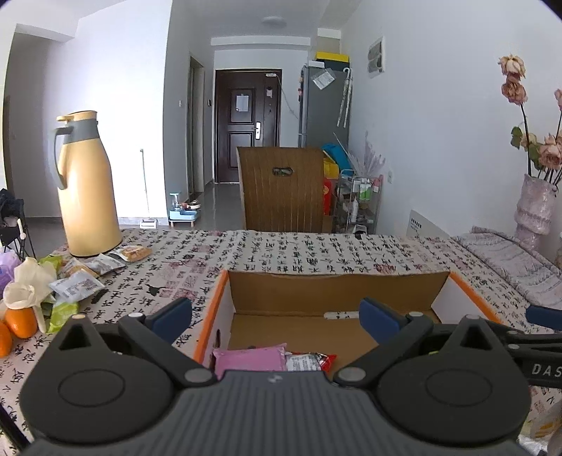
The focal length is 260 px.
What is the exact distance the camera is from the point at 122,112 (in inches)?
86.00

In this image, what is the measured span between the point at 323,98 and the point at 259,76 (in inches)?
79.20

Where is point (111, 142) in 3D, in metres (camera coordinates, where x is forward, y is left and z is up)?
(2.298, 1.780, 0.994)

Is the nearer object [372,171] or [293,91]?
[372,171]

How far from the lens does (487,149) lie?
78.1cm

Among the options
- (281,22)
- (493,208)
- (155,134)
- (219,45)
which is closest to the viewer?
(493,208)

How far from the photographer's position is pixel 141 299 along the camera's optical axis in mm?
360

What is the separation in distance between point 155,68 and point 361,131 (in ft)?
7.139

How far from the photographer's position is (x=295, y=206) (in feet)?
3.824

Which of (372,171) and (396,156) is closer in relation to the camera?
(396,156)

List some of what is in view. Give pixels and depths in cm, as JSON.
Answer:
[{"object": "tall yellow thermos", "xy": [86, 186], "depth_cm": 42.5}, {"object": "open cardboard box", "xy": [337, 288], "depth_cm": 33.2}, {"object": "pink snack pack", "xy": [248, 360], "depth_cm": 21.8}, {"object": "red-and-white packet", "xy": [309, 361], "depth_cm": 23.4}]

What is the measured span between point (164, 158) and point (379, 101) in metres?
2.134

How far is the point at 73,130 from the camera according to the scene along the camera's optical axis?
38.5cm

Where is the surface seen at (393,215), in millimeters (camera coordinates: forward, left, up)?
(1744, -832, 135)

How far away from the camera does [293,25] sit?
2.959 m

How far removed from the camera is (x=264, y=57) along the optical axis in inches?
149.85

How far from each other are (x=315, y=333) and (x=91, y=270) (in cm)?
39.4

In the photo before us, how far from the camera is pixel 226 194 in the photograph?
3.891 m
